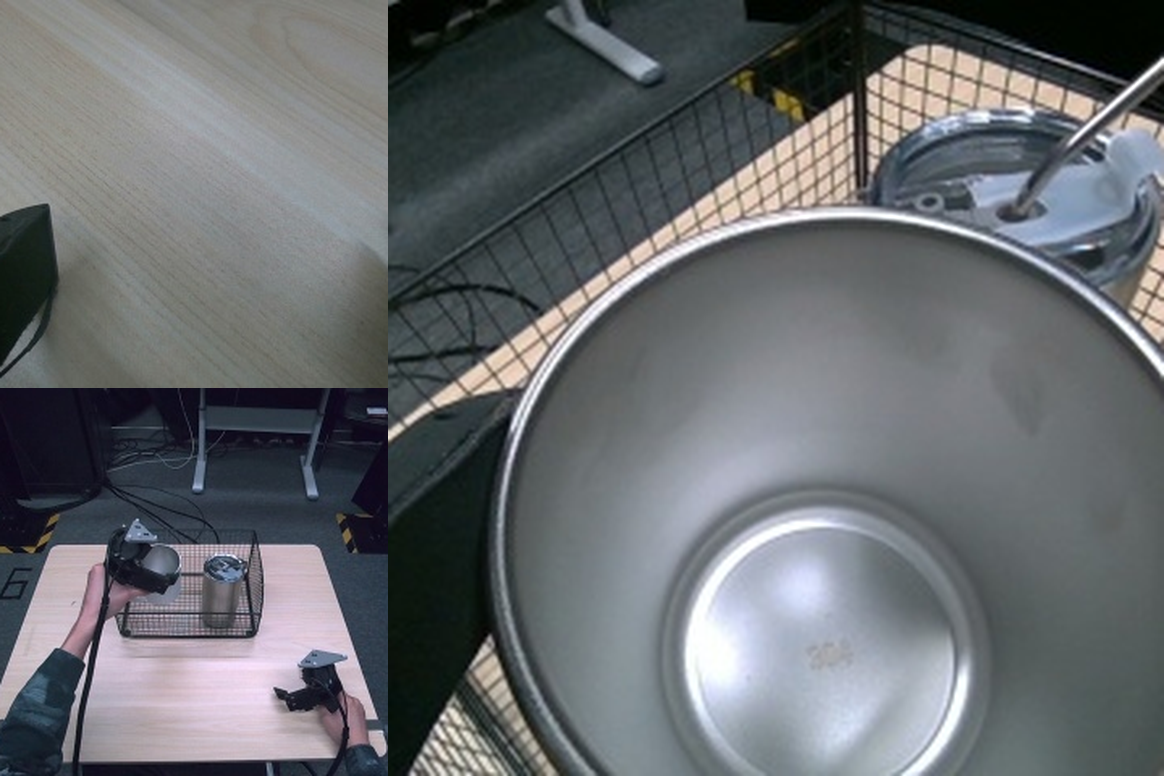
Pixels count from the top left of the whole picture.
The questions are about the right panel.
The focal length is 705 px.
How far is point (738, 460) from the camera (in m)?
0.114
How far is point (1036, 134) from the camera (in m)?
0.231
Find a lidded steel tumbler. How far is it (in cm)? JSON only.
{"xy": [1055, 201], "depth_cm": 21.4}
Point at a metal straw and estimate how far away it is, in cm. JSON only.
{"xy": [1123, 104], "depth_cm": 19.2}
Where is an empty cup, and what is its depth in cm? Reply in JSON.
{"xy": [865, 518], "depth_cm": 12.2}
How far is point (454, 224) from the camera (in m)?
1.495
